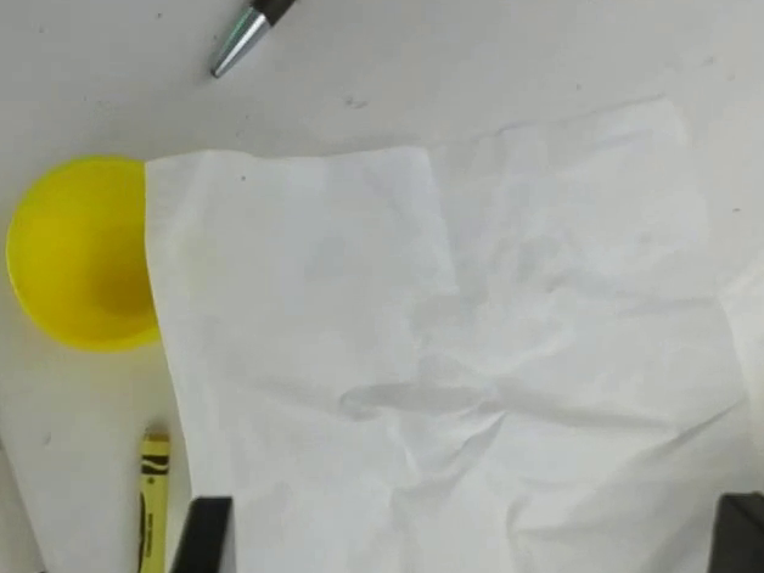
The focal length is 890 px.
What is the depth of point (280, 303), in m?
0.302
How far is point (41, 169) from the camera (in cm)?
30.6
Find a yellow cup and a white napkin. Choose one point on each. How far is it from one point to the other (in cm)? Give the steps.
Yellow cup: at (78, 257), depth ~ 29.4 cm
White napkin: at (450, 330), depth ~ 30.0 cm
Offset across the image ~ 12.6 cm
Depth offset = 30.0 - 29.4 = 0.6 cm
Straight-line distance = sqrt(offset across the image**2 + depth offset**2) = sqrt(12.6**2 + 0.6**2) = 12.6 cm
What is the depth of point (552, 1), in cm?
30.2
